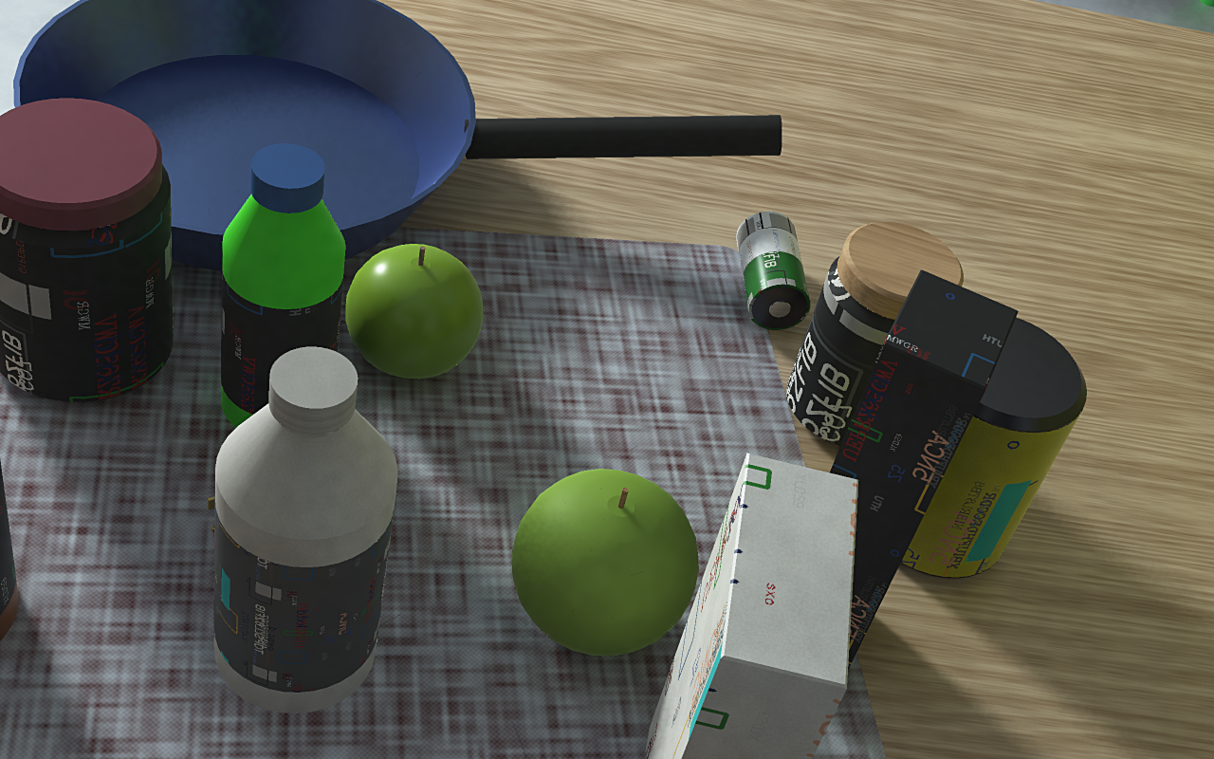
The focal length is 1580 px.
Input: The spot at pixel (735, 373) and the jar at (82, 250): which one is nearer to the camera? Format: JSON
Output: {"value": "jar at (82, 250)"}
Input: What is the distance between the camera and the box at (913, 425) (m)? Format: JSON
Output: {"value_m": 0.581}
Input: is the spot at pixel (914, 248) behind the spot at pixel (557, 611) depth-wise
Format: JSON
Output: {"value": true}
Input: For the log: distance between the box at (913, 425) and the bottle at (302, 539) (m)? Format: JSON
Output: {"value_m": 0.225}
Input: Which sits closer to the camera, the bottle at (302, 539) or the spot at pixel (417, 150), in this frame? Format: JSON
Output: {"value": "bottle at (302, 539)"}
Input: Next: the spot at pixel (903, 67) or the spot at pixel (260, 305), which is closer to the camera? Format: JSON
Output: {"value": "spot at pixel (260, 305)"}
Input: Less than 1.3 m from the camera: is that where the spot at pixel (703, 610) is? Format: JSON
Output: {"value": true}
